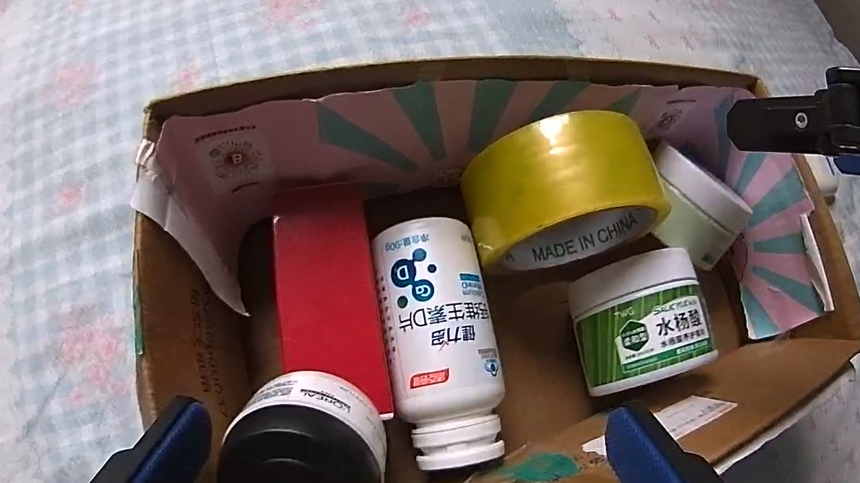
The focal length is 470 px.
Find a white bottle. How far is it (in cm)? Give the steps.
Position in the image: (441, 322)
Edges: (423, 218), (460, 466)
Size in the image = √((460 − 423)² + (466 − 218)²) = 251 px
Actual size ≈ 10.9 cm
Depth = focal length × actual size / size in the image = 470 × 10.9 / 251 = 20.4 cm
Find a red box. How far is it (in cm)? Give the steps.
Position in the image: (327, 291)
Edges: (275, 313), (377, 298)
Size in the image = √((377 − 275)² + (313 − 298)²) = 103 px
Actual size ≈ 4.4 cm
Depth = focal length × actual size / size in the image = 470 × 4.4 / 103 = 20.1 cm
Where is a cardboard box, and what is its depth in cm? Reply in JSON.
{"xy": [784, 401], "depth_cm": 14.9}
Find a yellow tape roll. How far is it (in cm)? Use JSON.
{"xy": [563, 189], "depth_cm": 17.9}
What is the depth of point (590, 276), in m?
0.219
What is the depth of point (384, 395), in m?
0.187
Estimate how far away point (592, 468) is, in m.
0.163
